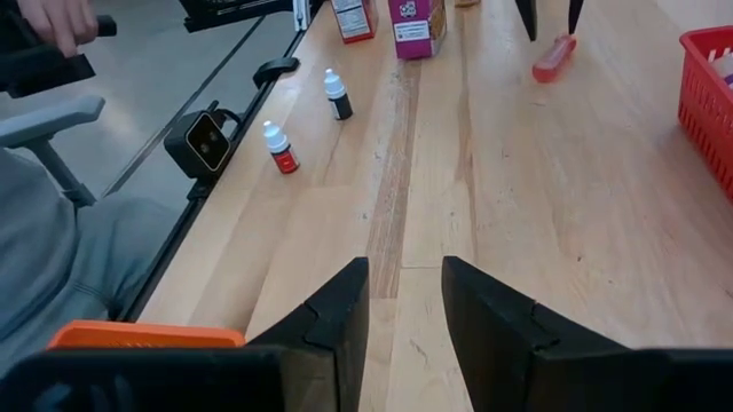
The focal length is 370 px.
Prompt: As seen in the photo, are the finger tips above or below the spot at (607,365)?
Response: The finger tips appear above the spot at (607,365) in the photo.

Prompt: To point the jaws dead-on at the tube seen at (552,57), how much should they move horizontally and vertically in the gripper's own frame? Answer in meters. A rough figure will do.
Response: The in-plane displacement between the gripper axis and the tube seen at (552,57) amounts to 0.15 m to the right and 0.07 m up.

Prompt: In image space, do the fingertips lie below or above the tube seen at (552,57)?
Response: The fingertips appear below the tube seen at (552,57) in the camera image.

